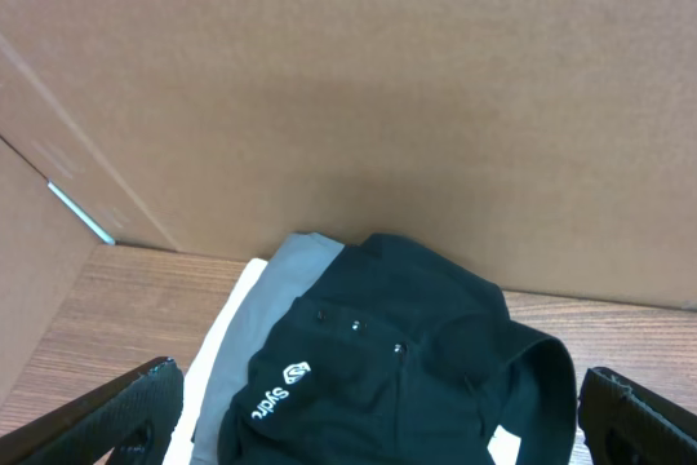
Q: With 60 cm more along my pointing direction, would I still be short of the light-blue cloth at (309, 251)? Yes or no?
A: No.
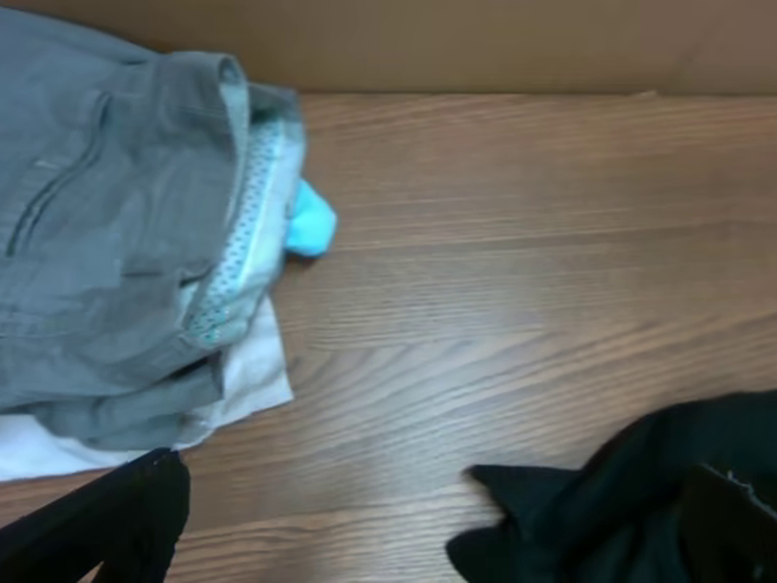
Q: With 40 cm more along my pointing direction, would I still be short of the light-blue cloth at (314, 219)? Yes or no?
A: No.
